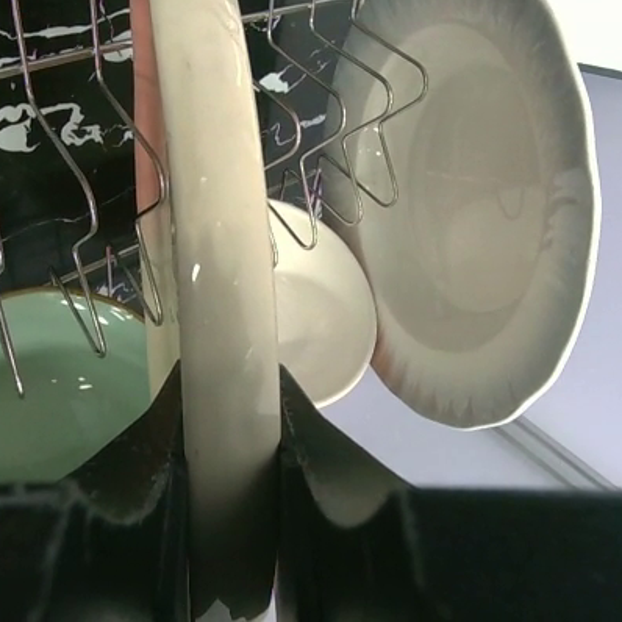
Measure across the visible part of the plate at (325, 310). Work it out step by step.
Real span ≈ 9.3 cm
Opposite edges: (320, 224), (331, 402)
Apparent span = sqrt((331 - 320)^2 + (402 - 224)^2) = 178 px
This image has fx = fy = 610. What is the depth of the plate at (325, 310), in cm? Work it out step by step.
Distance from the camera = focal length * real span / apparent span = 610 * 9.3 / 178 = 31.9 cm
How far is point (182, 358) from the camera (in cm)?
9.0
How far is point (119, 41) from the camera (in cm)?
25.6
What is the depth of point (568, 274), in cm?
19.2
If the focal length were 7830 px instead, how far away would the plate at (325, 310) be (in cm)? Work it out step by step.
Distance from the camera = focal length * real span / apparent span = 7830 * 9.3 / 178 = 409.1 cm
